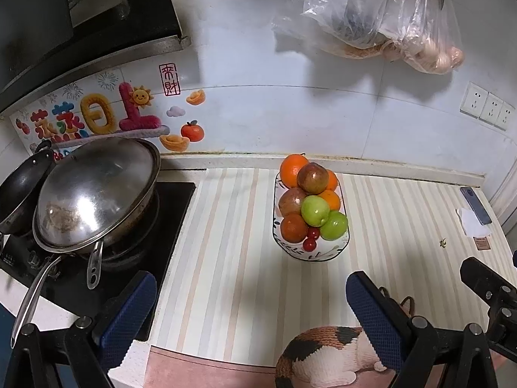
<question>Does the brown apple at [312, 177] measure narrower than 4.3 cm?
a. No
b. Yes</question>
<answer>a</answer>
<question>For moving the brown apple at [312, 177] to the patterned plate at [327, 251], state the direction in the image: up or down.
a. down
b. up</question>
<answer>a</answer>
